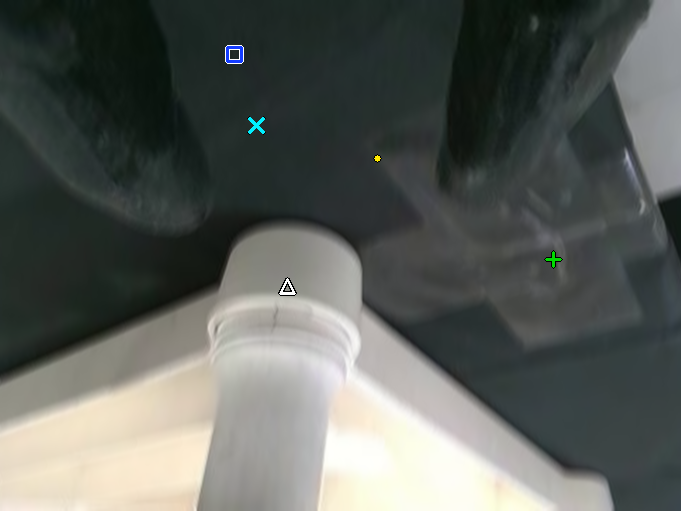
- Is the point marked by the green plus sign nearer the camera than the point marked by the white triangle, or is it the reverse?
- the point marked by the white triangle
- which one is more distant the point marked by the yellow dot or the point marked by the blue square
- the point marked by the yellow dot
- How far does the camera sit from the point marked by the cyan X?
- 18.0 centimetres
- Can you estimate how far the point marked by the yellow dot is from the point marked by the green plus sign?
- 8.9 centimetres
